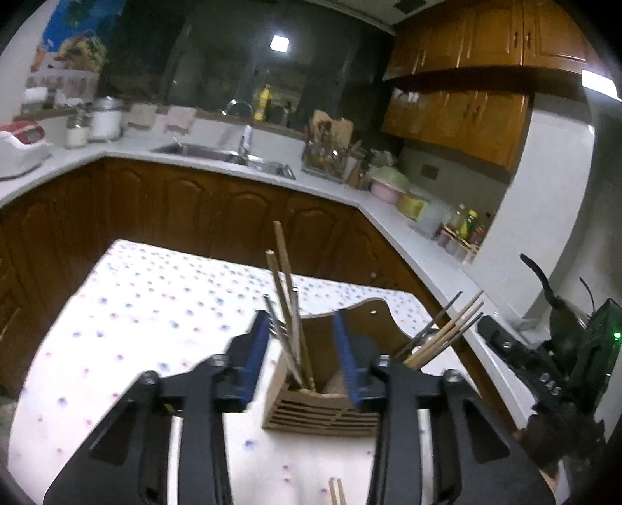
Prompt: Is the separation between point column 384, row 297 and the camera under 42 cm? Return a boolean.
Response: False

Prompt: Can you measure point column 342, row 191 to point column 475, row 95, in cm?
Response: Approx. 93.4 cm

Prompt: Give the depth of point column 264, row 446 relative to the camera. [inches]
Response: Approx. 8.2 in

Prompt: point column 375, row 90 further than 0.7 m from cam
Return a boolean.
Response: True

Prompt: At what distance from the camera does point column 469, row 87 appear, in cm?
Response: Approx. 72.6 cm

